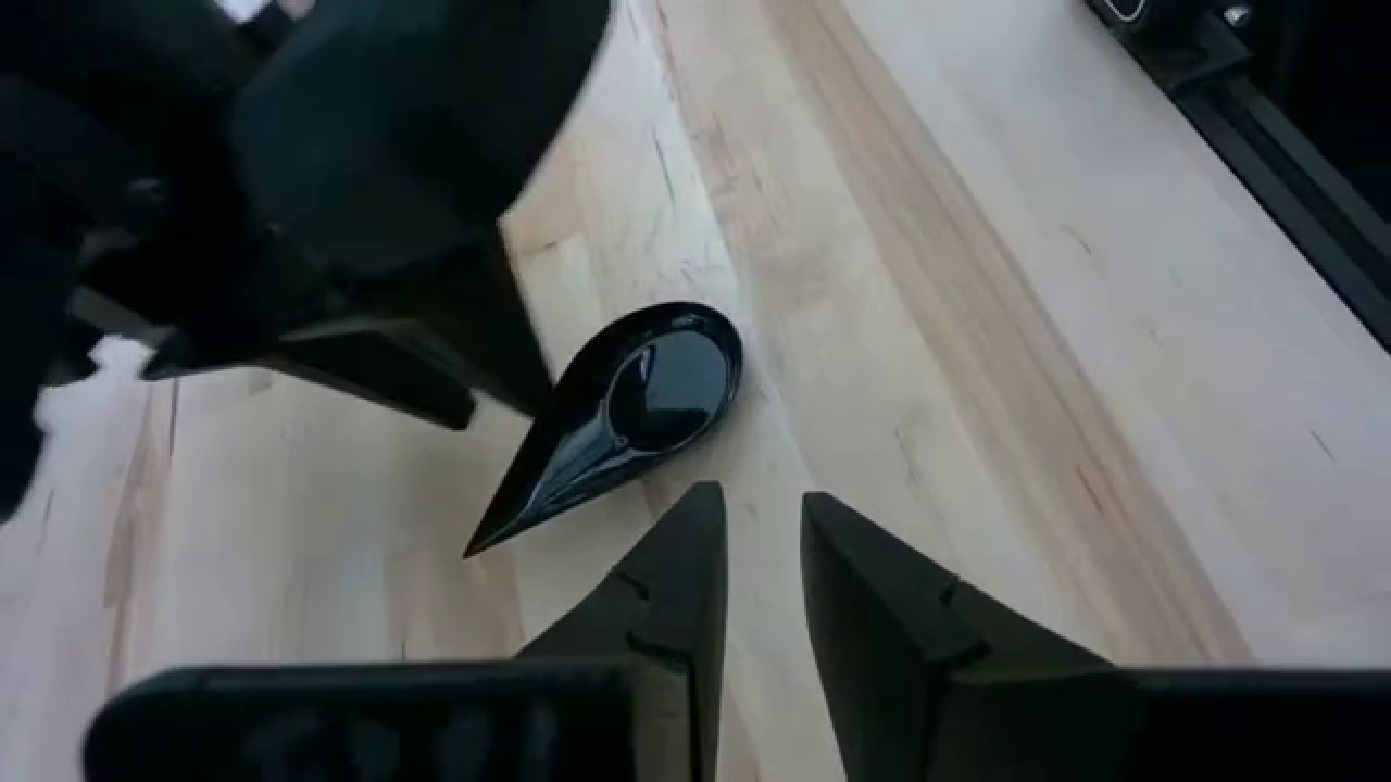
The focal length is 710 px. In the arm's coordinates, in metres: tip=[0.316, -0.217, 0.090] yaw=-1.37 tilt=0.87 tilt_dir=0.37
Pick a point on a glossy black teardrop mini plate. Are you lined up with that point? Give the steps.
Glossy black teardrop mini plate: at (627, 409)
Where the gripper would land, going straight down: (807, 623)
Error right in the picture ≈ -0.047 m
Error up in the picture ≈ 0.061 m
Picture right, in the arm's axes = (cos(yaw), sin(yaw)) = (cos(-1.37), sin(-1.37)) = (0.199, -0.980)
Picture up, in the arm's axes = (-sin(yaw), cos(yaw)) = (0.980, 0.199)
Move = error right × picture right + error up × picture up = -0.047 × (0.199, -0.980) + 0.061 × (0.980, 0.199) = (0.050, 0.058) m
Goal = tip + move = (0.316, -0.217) + (0.050, 0.058) = (0.366, -0.159) m
Length of the move = √(0.050² + 0.058²) = 0.077 m
Lined up (within 0.02 m)? 0.077 ≥ 0.02, so no
